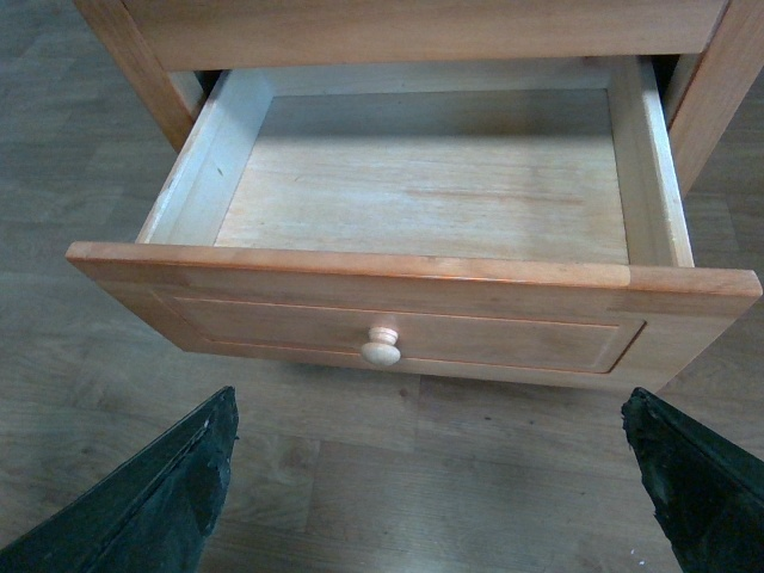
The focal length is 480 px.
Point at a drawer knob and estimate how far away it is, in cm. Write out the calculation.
Position in the image: (380, 352)
Endpoints: (380, 327), (380, 365)
Span in the image = 365 − 327 = 38 px
Real span ≈ 2.4 cm
Depth = focal length × real span / span in the image = 480 × 2.4 / 38 = 30.3 cm
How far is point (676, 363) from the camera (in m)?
0.28
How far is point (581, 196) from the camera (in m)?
0.37
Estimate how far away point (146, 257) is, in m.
0.26
